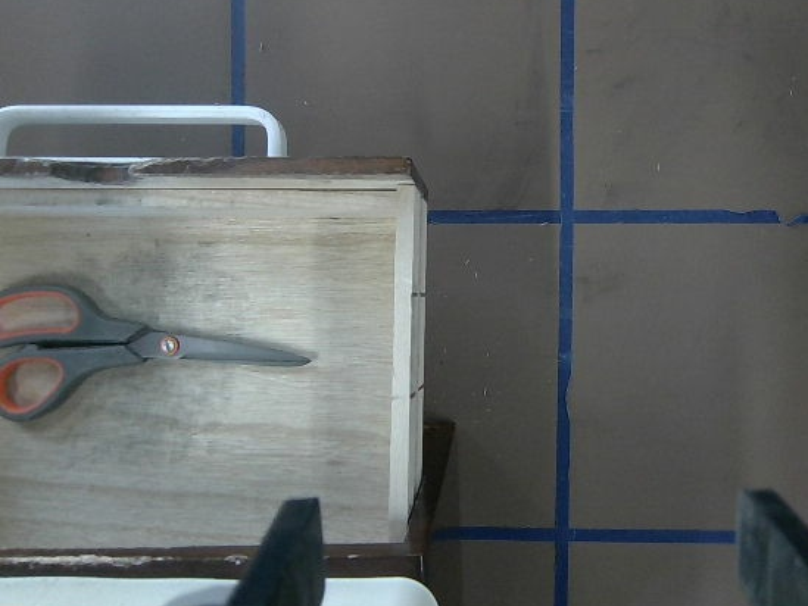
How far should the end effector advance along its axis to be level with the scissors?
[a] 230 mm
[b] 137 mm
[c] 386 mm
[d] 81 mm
a
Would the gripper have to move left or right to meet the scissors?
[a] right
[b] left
b
